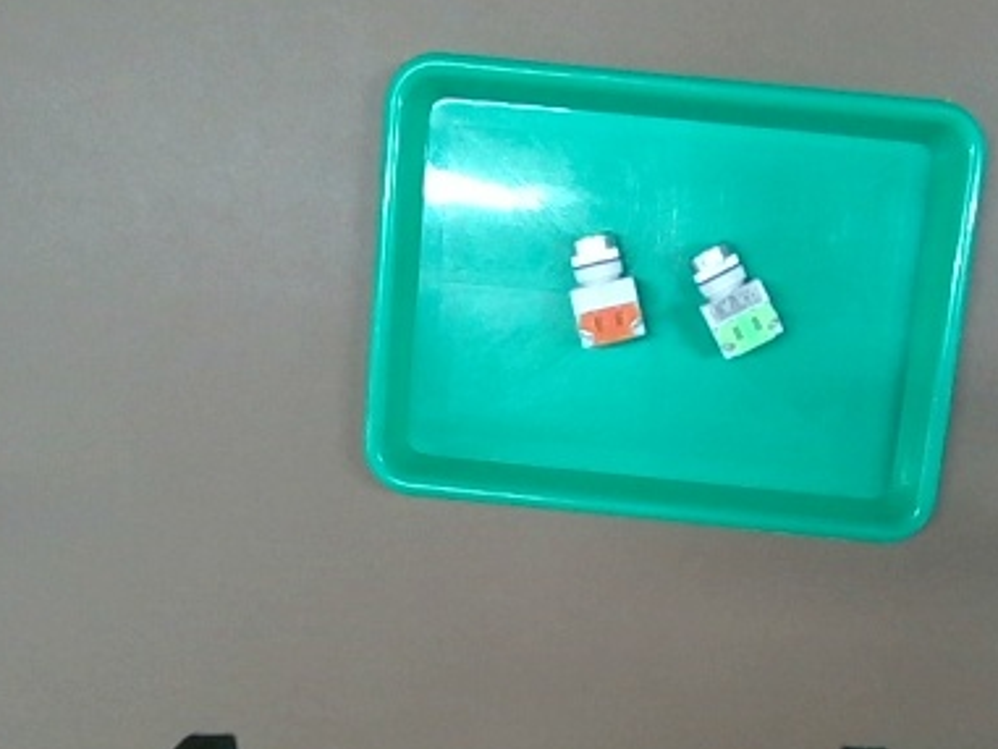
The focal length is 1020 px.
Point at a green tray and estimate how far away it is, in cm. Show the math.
Location: (842, 195)
Endpoints: (379, 271), (960, 325)
Size in the image = √((960 - 379)² + (325 - 271)²) = 584 px
Real size ≈ 33.5 cm
Distance = focal length × real size / size in the image = 1020 × 33.5 / 584 = 58.5 cm
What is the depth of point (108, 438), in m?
0.626
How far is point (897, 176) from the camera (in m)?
0.589
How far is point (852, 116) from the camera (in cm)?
56.9
